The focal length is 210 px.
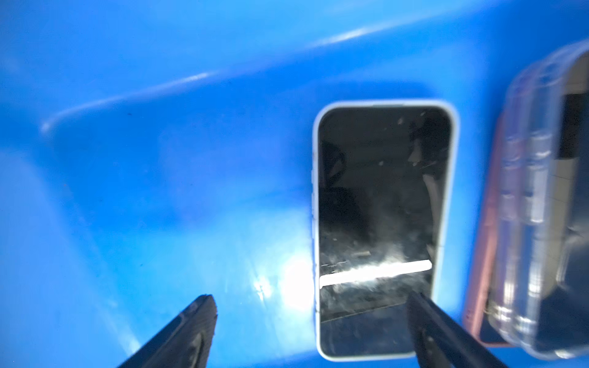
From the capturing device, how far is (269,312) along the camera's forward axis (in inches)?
5.40

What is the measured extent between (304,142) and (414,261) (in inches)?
3.80

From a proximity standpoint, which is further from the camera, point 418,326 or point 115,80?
point 115,80

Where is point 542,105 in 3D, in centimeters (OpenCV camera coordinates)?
(10.7, -3.3, 9.2)

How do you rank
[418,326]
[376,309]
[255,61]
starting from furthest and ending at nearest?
[376,309]
[255,61]
[418,326]

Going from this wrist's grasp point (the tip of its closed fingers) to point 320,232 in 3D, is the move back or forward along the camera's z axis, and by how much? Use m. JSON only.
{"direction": "forward", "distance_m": 0.027}

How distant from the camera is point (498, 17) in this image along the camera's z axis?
0.10 m

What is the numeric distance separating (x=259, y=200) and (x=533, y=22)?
0.540 feet

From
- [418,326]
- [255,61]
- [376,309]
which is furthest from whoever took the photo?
[376,309]

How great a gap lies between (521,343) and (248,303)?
162 mm

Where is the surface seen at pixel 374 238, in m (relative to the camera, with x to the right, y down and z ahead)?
(0.043, 0.030, 0.124)

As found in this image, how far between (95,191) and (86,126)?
3.3cm

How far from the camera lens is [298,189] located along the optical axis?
118mm

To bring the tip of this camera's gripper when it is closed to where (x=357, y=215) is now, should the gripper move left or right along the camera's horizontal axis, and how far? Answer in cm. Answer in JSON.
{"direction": "right", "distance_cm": 3.2}

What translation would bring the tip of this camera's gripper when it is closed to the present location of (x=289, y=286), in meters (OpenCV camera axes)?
(-0.008, 0.012, 0.038)

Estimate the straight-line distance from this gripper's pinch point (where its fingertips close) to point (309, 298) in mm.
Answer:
45

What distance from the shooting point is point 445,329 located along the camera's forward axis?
68 millimetres

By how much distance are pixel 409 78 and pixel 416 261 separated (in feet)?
0.33

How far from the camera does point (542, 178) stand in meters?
0.10

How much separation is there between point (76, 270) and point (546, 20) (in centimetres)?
28.7

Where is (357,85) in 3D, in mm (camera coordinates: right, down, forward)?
(29, -48, 107)

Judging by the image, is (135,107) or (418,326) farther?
(135,107)

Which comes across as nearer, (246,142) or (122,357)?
(246,142)

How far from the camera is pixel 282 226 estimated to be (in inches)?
4.89

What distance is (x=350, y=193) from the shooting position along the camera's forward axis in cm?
11.7

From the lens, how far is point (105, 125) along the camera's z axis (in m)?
0.11

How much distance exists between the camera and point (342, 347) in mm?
143
